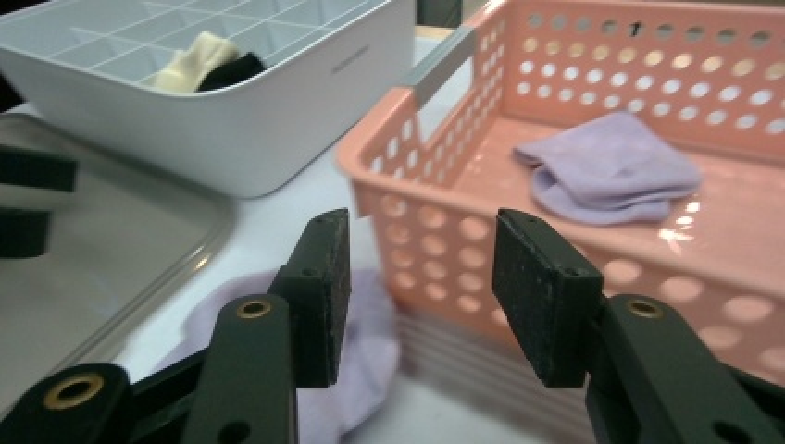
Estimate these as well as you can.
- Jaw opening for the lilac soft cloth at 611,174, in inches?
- 3.6 inches
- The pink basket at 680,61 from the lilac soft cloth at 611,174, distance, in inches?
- 3.5 inches
